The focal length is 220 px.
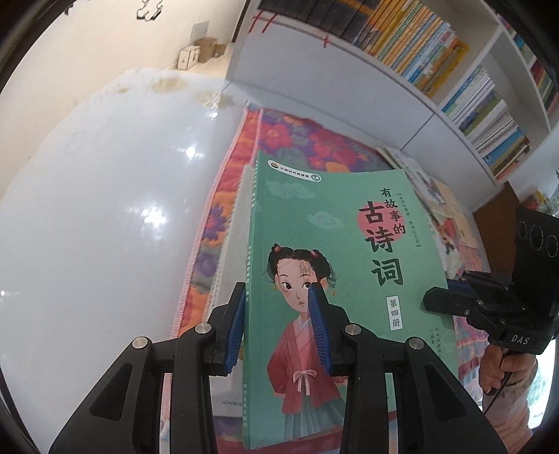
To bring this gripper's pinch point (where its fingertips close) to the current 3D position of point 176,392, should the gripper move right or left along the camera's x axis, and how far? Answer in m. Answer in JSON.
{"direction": "left", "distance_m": 0.029}

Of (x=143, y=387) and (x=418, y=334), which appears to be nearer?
(x=143, y=387)

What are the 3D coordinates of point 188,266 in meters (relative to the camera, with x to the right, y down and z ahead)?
(-0.080, 0.030, 0.180)

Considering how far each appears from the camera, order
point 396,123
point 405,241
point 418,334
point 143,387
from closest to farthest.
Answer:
point 143,387 → point 418,334 → point 405,241 → point 396,123

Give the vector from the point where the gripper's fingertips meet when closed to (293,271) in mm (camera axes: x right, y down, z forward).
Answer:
(11, -9, 13)

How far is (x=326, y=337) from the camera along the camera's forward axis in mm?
79

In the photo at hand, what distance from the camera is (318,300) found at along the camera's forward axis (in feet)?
0.346

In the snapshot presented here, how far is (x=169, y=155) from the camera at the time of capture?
0.767ft

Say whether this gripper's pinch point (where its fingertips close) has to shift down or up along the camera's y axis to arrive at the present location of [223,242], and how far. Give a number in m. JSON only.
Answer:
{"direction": "up", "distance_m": 0.026}

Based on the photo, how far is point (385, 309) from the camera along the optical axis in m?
0.146

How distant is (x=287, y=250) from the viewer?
15.1 centimetres

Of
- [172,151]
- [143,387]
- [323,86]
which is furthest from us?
[323,86]

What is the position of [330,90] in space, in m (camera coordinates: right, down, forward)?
(0.121, -0.321, 0.397)

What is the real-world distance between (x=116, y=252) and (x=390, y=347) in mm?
217

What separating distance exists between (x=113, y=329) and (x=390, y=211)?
27.2cm

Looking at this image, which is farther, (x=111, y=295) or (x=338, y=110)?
(x=338, y=110)

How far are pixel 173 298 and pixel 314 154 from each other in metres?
0.275

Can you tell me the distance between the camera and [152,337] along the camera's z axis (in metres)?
0.140

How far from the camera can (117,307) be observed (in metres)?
0.138

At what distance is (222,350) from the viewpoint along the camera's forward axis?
0.069 m

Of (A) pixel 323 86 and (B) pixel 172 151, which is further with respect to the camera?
(A) pixel 323 86

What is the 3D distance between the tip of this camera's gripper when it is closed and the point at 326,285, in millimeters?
38

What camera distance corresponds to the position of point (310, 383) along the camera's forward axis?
10.6 cm

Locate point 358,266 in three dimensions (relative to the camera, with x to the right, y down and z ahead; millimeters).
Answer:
(65, 27, 161)

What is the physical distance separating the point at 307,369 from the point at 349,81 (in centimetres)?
51.0

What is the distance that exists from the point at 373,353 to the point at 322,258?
9.7cm

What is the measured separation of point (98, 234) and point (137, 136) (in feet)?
0.517
